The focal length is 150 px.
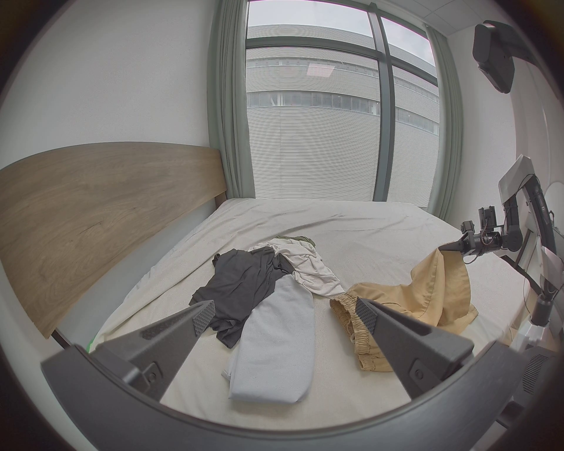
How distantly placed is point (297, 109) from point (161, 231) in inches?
58.00

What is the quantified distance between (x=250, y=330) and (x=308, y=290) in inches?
7.79

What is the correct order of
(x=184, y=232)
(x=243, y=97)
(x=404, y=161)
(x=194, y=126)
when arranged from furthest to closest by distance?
(x=404, y=161), (x=243, y=97), (x=194, y=126), (x=184, y=232)

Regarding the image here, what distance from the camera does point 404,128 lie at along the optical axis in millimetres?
1154

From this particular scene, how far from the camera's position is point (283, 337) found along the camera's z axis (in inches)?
11.19

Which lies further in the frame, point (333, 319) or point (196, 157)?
point (196, 157)

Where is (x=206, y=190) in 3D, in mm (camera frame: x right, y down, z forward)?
(-536, -252, 1004)

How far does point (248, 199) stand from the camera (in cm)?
135.1

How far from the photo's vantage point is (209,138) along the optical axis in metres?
1.179

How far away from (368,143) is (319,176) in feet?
2.133

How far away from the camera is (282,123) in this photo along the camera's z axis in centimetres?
127.9

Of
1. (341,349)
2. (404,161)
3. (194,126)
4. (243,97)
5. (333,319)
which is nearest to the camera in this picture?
(341,349)

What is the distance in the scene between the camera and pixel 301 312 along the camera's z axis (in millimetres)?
355

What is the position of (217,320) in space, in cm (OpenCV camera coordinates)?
(-14.8, 22.2, 30.2)

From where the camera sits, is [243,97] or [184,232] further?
[243,97]

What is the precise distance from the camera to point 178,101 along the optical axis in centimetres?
66.4

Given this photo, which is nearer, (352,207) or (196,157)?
(196,157)

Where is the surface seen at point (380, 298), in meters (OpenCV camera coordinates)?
(0.211, 0.155, 0.270)

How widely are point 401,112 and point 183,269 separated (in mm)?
2183

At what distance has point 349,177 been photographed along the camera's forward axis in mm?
1479

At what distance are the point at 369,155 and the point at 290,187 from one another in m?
0.924

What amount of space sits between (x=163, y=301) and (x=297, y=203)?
3.580 feet

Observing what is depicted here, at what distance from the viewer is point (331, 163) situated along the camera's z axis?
1.427m
